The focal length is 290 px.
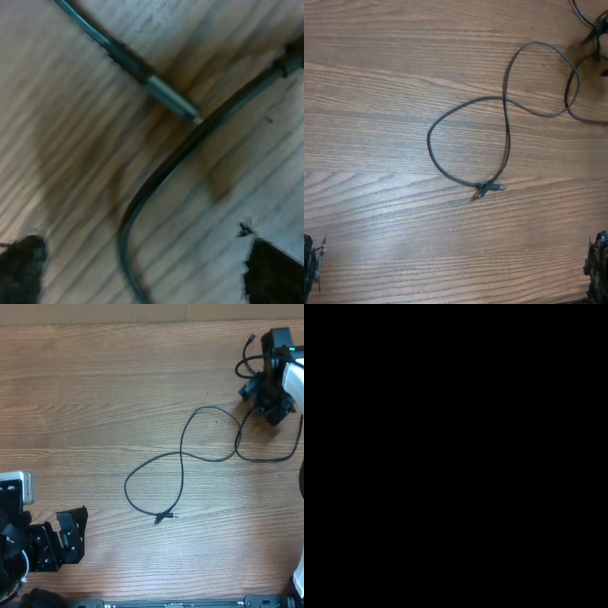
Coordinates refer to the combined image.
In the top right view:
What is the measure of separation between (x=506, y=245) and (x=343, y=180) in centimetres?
26.6

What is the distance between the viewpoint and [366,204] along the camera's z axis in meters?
0.396

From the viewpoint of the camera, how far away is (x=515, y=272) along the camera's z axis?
44.7cm

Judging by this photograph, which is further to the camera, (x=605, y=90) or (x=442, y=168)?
(x=605, y=90)

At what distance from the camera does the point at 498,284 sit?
43.4 cm

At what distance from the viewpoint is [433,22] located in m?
0.499

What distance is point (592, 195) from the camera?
0.529 meters

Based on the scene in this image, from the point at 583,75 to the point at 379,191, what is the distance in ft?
1.548

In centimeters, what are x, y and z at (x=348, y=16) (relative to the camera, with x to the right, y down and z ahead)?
(-17.1, -21.6, 44.9)

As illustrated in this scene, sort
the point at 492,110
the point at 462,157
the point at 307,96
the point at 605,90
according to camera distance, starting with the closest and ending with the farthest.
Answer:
the point at 307,96 < the point at 462,157 < the point at 492,110 < the point at 605,90

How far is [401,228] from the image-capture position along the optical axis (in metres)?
0.405

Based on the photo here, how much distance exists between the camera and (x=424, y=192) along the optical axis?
0.427m

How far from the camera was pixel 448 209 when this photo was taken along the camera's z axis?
0.433 m

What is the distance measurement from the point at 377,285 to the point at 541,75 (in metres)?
0.461

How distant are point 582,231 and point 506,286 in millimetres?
177

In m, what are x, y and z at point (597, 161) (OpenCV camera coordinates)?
(0.276, 0.019, 0.552)

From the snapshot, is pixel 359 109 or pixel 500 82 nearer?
pixel 359 109
